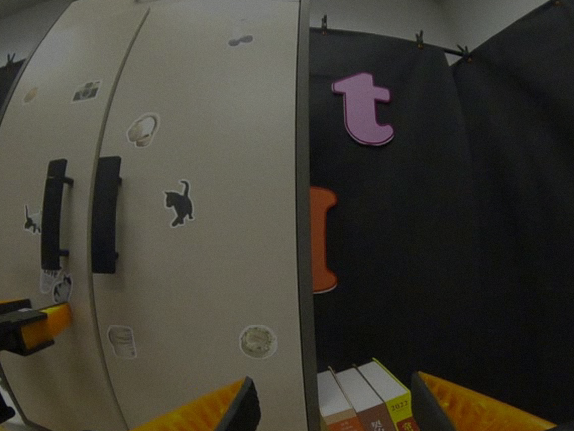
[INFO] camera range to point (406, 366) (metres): 0.808
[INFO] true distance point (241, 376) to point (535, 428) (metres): 0.333
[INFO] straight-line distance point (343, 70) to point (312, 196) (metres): 0.545
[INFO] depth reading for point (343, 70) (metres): 1.027
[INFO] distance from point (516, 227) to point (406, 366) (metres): 0.581
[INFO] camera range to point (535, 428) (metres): 0.060
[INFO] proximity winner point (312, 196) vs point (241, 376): point (241, 376)
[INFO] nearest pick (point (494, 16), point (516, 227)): point (516, 227)
